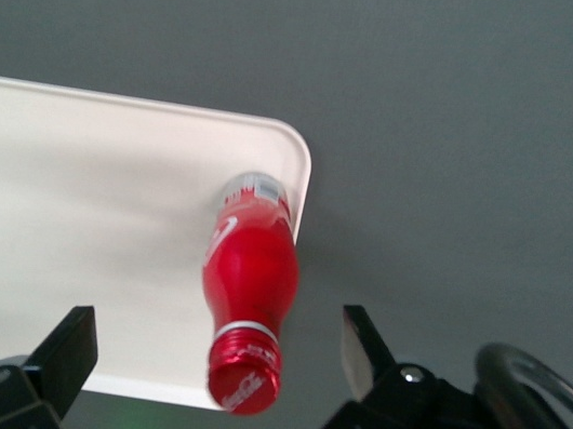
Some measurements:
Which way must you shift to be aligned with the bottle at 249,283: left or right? Pretty sure it's right.
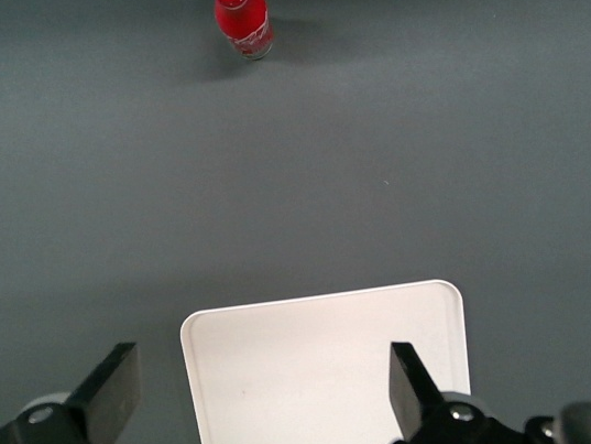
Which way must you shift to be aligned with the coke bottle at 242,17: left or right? Pretty sure it's left.
